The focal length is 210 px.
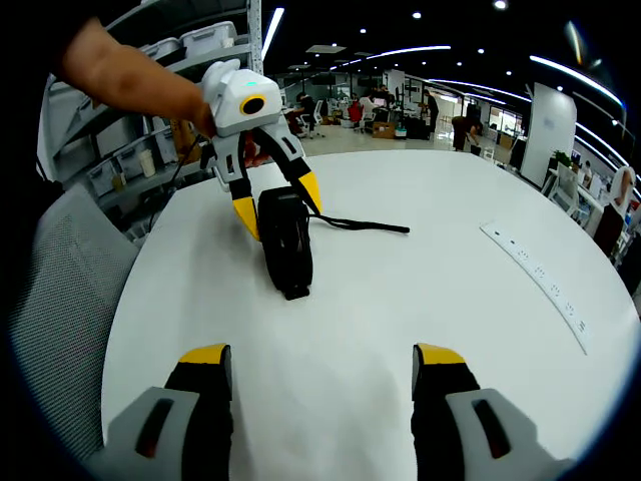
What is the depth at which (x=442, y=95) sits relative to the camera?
4120mm

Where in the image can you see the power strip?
[536, 272]

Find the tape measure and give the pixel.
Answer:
(285, 246)

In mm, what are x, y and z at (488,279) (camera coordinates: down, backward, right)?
(37, -201, 201)

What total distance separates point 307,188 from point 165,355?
0.231m

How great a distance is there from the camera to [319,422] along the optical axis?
4.42 inches

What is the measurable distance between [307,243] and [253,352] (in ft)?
0.354

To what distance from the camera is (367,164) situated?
498 mm

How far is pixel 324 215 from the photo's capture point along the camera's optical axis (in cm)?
29.2

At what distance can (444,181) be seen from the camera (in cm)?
42.3

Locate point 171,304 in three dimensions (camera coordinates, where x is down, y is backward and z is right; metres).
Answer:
(0.063, -0.191, -0.174)

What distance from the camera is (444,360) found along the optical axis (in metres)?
0.073

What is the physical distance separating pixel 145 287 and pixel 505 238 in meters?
0.551

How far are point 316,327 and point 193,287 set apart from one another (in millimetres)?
153

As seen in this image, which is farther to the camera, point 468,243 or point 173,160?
point 173,160

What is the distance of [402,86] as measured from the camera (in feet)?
13.941

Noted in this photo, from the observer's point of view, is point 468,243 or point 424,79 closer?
point 468,243

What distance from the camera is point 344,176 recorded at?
0.432 metres

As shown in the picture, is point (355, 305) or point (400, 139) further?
point (400, 139)
